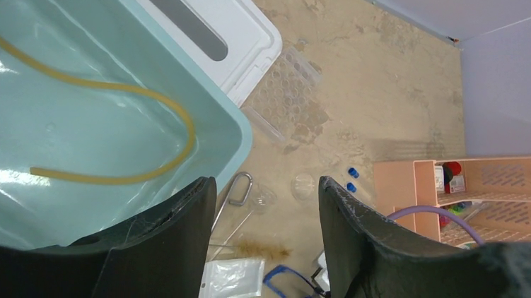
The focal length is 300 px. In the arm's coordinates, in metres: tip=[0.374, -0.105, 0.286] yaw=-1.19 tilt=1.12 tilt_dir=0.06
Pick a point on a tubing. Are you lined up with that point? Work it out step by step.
Tubing: at (37, 171)
Going straight down, the gripper lands at: (153, 185)
Offset right in the image ≈ -0.115 m
Offset up in the image ≈ 0.012 m
Image right, in the arm's axes = (cos(yaw), sin(yaw)) = (cos(-1.19), sin(-1.19)) = (0.372, -0.928)
Image up, in the arm's axes = (-sin(yaw), cos(yaw)) = (0.928, 0.372)
Move = offset right · image right + offset up · image up = -0.115 · (0.372, -0.928) + 0.012 · (0.928, 0.372) = (-0.032, 0.111) m
Goal = tip + move = (0.374, -0.105) + (-0.032, 0.111) = (0.342, 0.006) m
Length of the move = √((-0.032)² + 0.111²) = 0.116 m
Lined up (within 0.02 m)? 0.116 ≥ 0.02, so no
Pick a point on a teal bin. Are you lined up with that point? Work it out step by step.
Teal bin: at (56, 125)
Going straight down, the gripper lands at: (153, 185)
Offset right in the image ≈ -0.104 m
Offset up in the image ≈ 0.062 m
Image right, in the arm's axes = (cos(yaw), sin(yaw)) = (cos(-1.19), sin(-1.19)) = (0.372, -0.928)
Image up, in the arm's axes = (-sin(yaw), cos(yaw)) = (0.928, 0.372)
Move = offset right · image right + offset up · image up = -0.104 · (0.372, -0.928) + 0.062 · (0.928, 0.372) = (0.019, 0.120) m
Goal = tip + move = (0.374, -0.105) + (0.019, 0.120) = (0.393, 0.015) m
Length of the move = √(0.019² + 0.120²) = 0.121 m
Lined up (within 0.02 m)? 0.121 ≥ 0.02, so no
